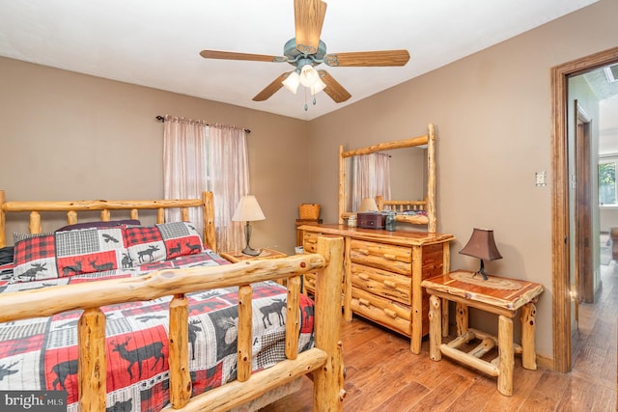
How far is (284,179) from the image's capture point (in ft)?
13.2

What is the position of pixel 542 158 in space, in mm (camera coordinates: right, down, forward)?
(1671, -339, 2023)

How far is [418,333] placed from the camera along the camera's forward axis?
7.30ft

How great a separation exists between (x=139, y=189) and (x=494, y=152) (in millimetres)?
3375

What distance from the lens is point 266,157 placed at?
3.85 m

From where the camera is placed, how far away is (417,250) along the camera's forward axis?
2227mm

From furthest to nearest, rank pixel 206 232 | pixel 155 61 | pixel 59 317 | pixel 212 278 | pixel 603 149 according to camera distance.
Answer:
pixel 603 149 > pixel 206 232 > pixel 155 61 > pixel 59 317 > pixel 212 278

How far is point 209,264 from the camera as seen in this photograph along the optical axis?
2266 mm

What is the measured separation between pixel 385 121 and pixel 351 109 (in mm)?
594

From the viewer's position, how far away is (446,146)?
2.58 m

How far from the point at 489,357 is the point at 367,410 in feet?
3.79

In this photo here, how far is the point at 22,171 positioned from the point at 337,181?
316cm

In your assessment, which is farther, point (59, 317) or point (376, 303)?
point (376, 303)

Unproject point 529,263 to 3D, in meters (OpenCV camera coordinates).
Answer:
(1.63, 0.43, 2.09)

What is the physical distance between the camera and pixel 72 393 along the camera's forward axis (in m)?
0.91

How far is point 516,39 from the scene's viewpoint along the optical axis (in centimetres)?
213

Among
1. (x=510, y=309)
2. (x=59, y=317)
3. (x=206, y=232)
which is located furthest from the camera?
(x=206, y=232)

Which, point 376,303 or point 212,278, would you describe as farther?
point 376,303

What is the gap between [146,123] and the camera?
9.87 ft

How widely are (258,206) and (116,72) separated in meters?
1.86

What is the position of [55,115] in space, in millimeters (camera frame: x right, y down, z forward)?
(-2314, -828, 2578)

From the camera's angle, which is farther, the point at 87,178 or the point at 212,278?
the point at 87,178

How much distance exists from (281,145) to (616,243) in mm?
5538
